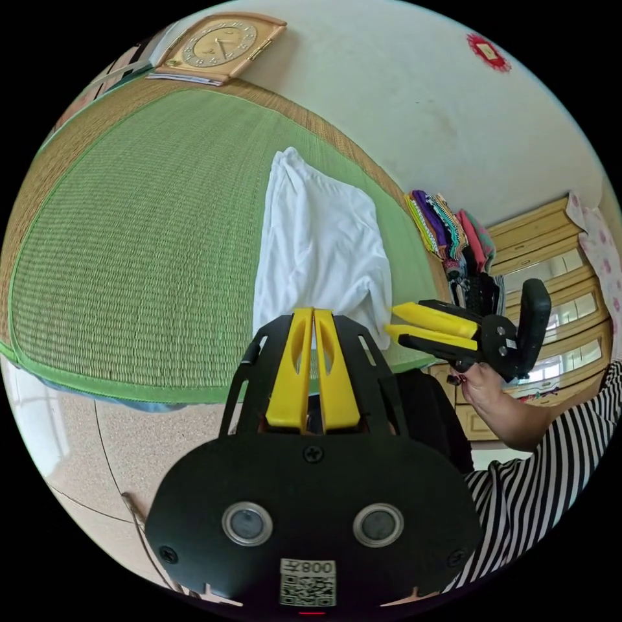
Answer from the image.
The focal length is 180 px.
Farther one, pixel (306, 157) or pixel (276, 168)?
pixel (306, 157)

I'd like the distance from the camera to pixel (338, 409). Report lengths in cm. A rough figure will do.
7 centimeters

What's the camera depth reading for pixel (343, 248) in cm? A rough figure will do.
34 centimeters

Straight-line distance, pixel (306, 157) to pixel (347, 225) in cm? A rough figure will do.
24 centimeters

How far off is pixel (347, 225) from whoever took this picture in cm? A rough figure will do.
37 centimeters

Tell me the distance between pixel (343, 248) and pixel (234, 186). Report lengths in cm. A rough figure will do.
23 centimeters

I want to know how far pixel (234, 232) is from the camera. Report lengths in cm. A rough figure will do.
23 centimeters

